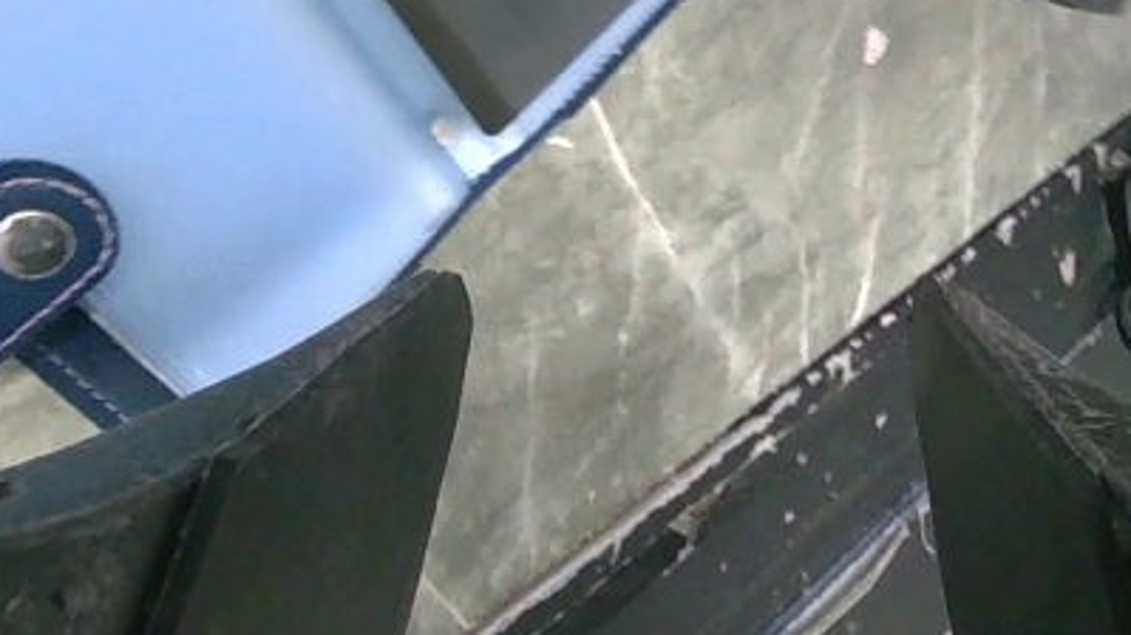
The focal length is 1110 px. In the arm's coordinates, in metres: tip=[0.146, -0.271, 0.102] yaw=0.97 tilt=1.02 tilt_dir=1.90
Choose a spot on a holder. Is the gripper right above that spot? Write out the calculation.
Holder: at (80, 24)
Where the gripper would land: (429, 233)
Offset right in the picture: about -0.060 m
Offset up in the picture: about 0.039 m
Picture right, in the arm's axes = (cos(yaw), sin(yaw)) = (cos(0.97), sin(0.97)) = (0.565, 0.825)
Picture up, in the arm's axes = (-sin(yaw), cos(yaw)) = (-0.825, 0.565)
Move = offset right * picture right + offset up * picture up = -0.060 * (0.565, 0.825) + 0.039 * (-0.825, 0.565) = (-0.066, -0.027) m
Target = tip + move = (0.146, -0.271) + (-0.066, -0.027) = (0.080, -0.298) m
Length of the move = sqrt((-0.066)^2 + (-0.027)^2) = 0.071 m
Lined up (within 0.02 m)? 0.071 >= 0.02, so no
